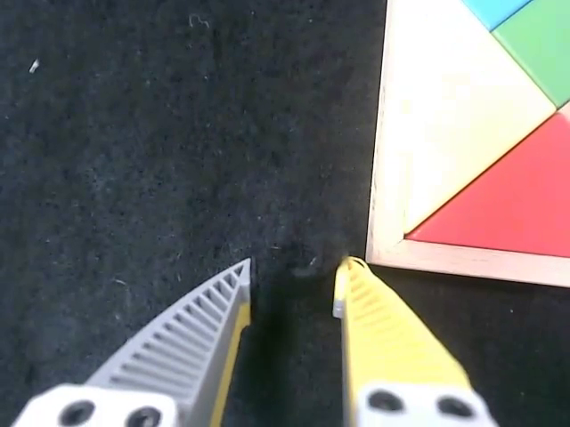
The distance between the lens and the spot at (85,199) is 141 millimetres.
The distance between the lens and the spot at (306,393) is 134 millimetres.
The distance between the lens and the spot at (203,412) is 80 millimetres.
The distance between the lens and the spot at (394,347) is 90 millimetres.
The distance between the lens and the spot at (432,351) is 88 millimetres.
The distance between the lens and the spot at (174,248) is 139 millimetres.
